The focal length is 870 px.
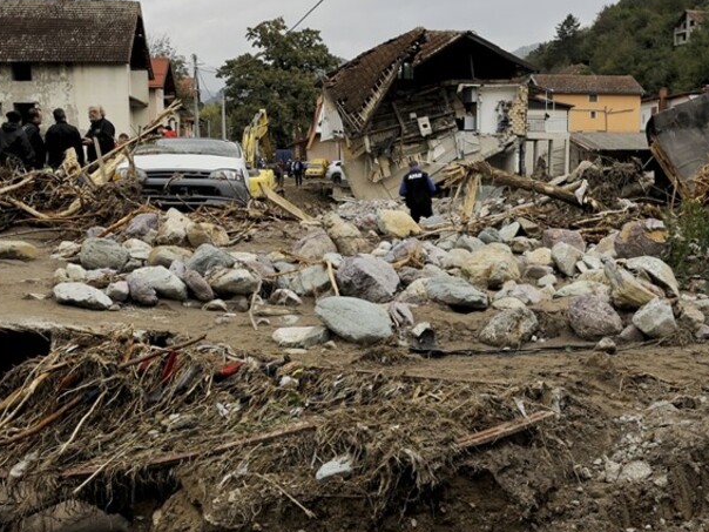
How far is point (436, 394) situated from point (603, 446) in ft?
2.83

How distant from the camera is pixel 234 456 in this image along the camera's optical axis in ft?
13.5

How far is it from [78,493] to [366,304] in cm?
226

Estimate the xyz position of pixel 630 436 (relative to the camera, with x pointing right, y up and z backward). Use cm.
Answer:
(132, -81, -403)

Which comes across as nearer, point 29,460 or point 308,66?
point 29,460

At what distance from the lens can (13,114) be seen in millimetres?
12310

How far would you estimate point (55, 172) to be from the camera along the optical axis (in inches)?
410

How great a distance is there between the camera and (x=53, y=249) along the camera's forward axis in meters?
8.65

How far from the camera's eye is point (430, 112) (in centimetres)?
2858

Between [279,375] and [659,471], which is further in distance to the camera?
[279,375]

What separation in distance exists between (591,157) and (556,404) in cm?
1486

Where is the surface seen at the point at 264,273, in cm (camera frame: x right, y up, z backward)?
(-71, -6, -714)

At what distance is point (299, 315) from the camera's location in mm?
6405

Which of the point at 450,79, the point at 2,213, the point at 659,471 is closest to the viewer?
the point at 659,471

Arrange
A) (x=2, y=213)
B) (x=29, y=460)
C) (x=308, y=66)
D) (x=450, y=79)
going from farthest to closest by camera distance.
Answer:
(x=308, y=66)
(x=450, y=79)
(x=2, y=213)
(x=29, y=460)

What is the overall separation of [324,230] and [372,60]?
23.3 m

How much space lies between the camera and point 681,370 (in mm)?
4988

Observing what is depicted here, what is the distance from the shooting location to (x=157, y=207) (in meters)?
10.1

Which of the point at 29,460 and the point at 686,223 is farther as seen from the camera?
the point at 686,223

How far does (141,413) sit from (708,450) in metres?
2.92

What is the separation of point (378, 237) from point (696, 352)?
4482mm

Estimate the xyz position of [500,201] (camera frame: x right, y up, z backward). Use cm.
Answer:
(210, 92, -1226)

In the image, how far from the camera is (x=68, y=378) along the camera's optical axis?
4980mm
